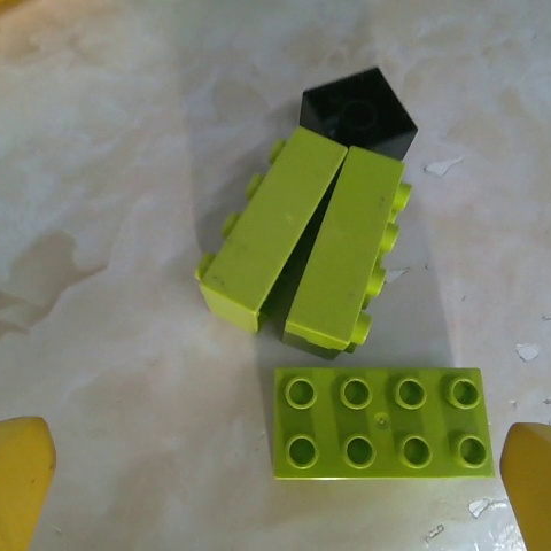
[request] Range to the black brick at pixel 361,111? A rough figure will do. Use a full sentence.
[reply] From the viewpoint of this photo, the black brick at pixel 361,111 is 163 mm away.
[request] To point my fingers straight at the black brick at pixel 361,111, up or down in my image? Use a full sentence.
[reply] In the camera picture, the vertical way to aim at the black brick at pixel 361,111 is up.
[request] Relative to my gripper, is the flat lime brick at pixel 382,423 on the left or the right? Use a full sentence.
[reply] Compared with the jaws, the flat lime brick at pixel 382,423 is off to the right.
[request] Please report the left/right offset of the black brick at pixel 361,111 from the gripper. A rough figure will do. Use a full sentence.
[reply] The left/right displacement of the black brick at pixel 361,111 relative to the tool tip is 30 mm right.
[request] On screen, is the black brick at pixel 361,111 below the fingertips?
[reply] No.
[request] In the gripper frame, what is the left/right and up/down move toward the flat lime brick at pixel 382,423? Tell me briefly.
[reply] It's 31 mm right and 23 mm down.
